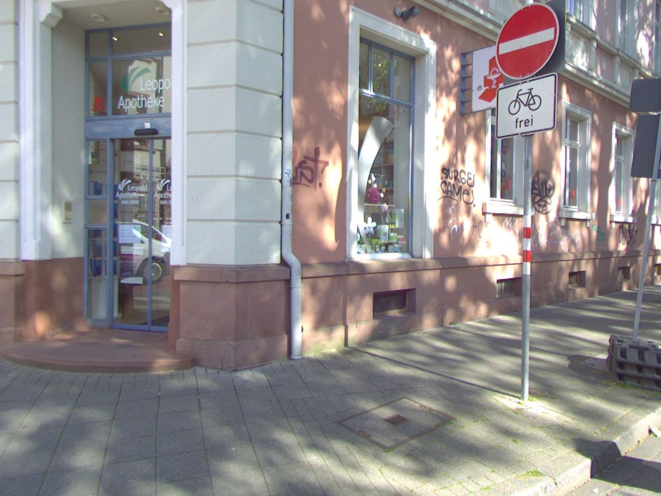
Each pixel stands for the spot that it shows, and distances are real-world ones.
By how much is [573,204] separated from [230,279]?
7756 millimetres

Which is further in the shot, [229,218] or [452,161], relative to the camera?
[452,161]

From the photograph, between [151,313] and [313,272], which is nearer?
[313,272]

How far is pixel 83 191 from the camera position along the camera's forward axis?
5933mm

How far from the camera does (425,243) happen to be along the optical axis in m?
6.51

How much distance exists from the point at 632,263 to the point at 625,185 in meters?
1.77

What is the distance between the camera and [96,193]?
5914mm

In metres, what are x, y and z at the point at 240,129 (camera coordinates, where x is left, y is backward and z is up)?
(0.82, -4.57, 1.05)

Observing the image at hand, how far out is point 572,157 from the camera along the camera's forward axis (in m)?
9.51

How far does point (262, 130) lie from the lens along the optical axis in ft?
15.5

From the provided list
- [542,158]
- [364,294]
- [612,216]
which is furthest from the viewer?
[612,216]

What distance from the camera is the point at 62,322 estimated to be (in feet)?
18.5

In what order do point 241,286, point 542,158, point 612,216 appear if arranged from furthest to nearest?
point 612,216 > point 542,158 > point 241,286

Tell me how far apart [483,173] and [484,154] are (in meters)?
0.28

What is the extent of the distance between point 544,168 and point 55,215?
7.48 metres

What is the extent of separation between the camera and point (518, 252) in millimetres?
7930

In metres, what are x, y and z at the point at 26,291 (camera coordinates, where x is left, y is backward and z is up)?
(3.22, -5.35, -0.44)

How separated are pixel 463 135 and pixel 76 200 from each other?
5.06 meters

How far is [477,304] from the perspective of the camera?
7138 millimetres

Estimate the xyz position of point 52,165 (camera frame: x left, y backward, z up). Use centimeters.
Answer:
(303, -547, 87)

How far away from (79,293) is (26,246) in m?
0.83

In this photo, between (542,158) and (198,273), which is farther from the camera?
(542,158)

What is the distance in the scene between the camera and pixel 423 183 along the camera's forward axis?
21.4 ft
